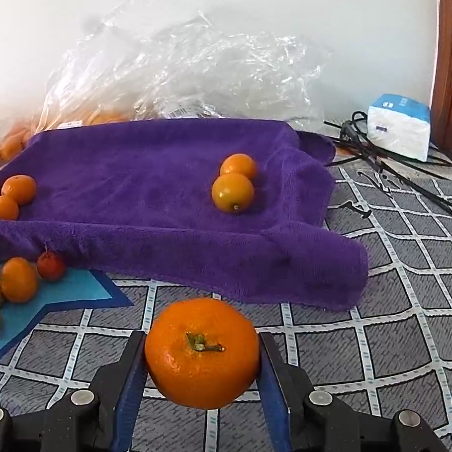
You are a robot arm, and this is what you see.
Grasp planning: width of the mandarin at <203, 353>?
Probably around 3.8cm.
